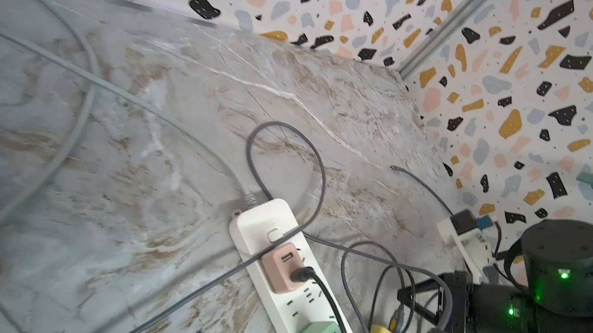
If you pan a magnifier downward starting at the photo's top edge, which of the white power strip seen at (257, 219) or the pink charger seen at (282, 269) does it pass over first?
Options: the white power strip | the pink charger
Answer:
the white power strip
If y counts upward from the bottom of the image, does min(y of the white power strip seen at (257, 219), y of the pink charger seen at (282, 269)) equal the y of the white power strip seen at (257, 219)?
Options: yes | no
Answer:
no
